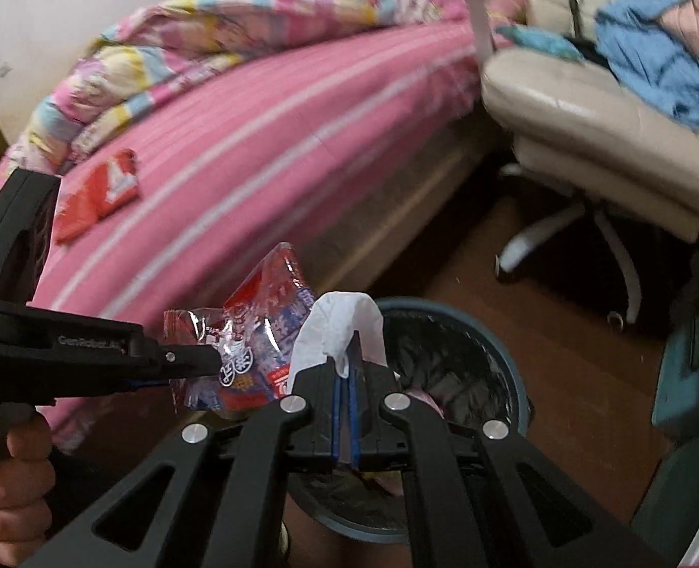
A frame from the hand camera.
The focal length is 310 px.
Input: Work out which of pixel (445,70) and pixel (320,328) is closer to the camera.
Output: pixel (320,328)
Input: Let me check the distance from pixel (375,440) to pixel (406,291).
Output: 67.4 centimetres
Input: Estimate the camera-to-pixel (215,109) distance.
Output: 42.4 centimetres
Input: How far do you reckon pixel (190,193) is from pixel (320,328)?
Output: 27.9 centimetres
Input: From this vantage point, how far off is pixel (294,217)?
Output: 36.9 centimetres
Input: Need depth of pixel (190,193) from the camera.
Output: 30.9 centimetres
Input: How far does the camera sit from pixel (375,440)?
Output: 7.2 centimetres
